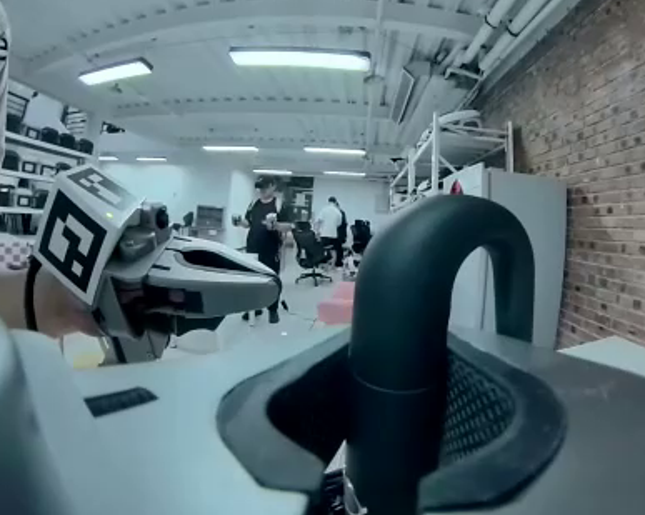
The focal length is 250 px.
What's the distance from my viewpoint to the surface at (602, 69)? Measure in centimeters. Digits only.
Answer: 48.4
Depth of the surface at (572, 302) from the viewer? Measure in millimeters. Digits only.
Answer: 951
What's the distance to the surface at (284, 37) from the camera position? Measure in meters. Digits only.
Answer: 1.942
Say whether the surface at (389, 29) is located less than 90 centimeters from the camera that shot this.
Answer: No.
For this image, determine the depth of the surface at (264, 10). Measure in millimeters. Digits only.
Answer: 1431
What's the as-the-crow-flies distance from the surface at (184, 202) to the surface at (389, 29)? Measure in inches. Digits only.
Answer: 209.2
